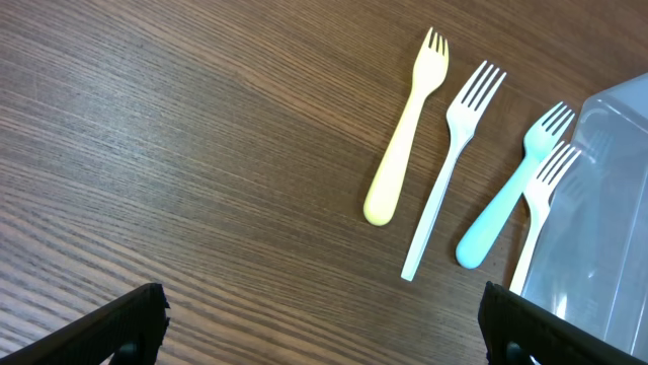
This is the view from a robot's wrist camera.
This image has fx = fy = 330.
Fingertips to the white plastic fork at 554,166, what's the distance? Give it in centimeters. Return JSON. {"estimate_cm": 26.3}
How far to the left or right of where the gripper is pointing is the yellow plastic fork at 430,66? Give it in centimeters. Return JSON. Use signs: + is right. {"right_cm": 8.0}
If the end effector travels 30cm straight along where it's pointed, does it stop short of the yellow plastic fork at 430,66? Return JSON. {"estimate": false}
